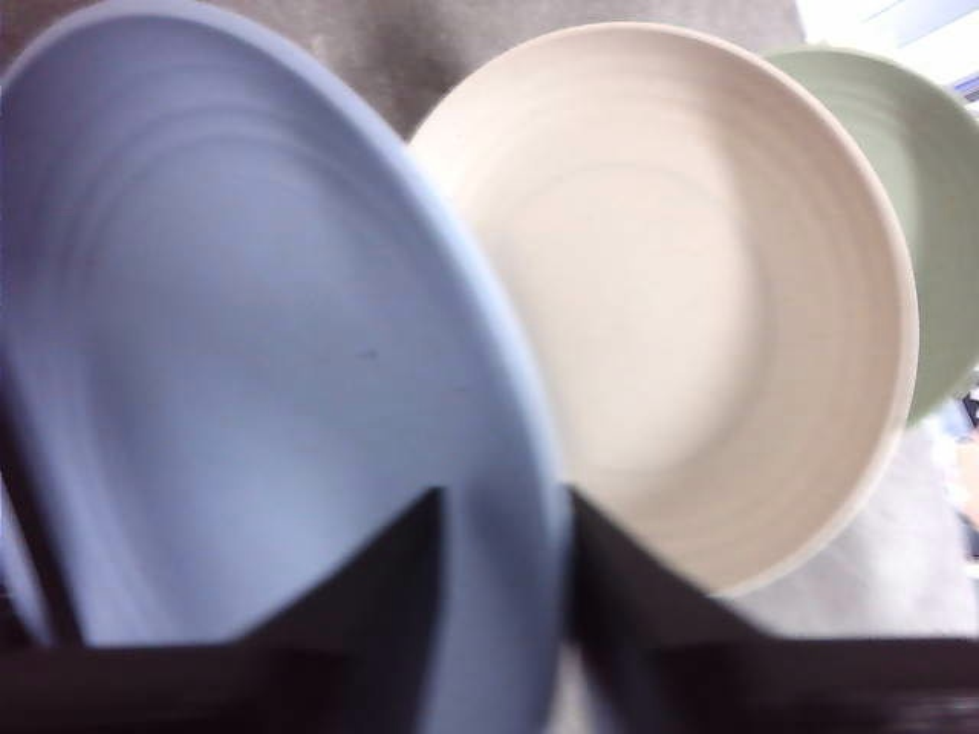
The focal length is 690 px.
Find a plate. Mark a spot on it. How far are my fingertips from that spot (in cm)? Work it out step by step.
Where the fingertips would meet: pixel (506, 534), depth: about 12.3 cm
Plate: pixel (689, 230), depth: about 24.3 cm
Ahead = object depth - fingertip depth = 24.3 - 12.3 = 12.0 cm
Right of the fingertips: about 6.5 cm
Down from the fingertips: about -7.8 cm
Straight-line distance = sqrt(ahead^2 + right^2 + down^2) = sqrt(12.0^2 + 6.5^2 + (-7.8)^2) = 15.7 cm
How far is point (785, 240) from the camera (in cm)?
22.5
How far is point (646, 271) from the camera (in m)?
0.253
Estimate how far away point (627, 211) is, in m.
0.250
